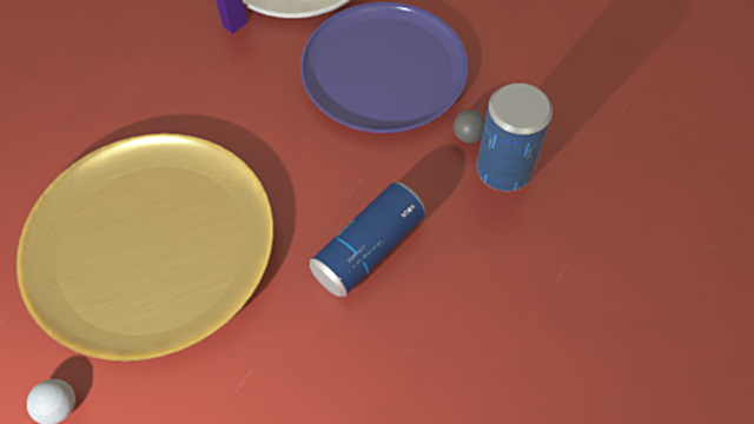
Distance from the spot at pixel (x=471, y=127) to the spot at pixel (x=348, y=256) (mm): 223
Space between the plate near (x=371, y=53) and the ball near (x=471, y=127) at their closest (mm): 18
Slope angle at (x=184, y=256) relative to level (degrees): 0
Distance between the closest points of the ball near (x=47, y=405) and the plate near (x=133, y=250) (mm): 30
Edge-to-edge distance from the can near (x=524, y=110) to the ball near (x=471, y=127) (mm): 9
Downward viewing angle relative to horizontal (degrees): 61
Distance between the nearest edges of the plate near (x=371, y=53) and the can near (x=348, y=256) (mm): 83
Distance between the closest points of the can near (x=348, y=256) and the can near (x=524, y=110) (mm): 86
